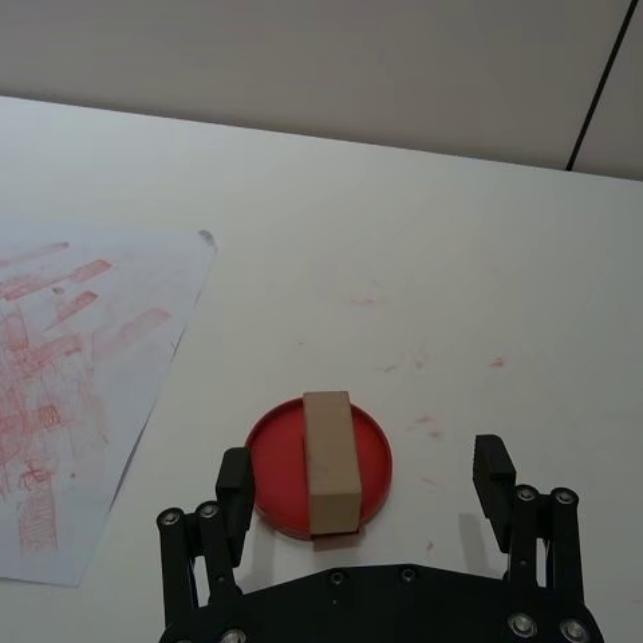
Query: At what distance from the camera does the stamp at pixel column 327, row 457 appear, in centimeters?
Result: 19.7
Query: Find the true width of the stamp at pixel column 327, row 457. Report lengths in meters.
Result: 0.019
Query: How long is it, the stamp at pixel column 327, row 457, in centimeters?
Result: 5.6
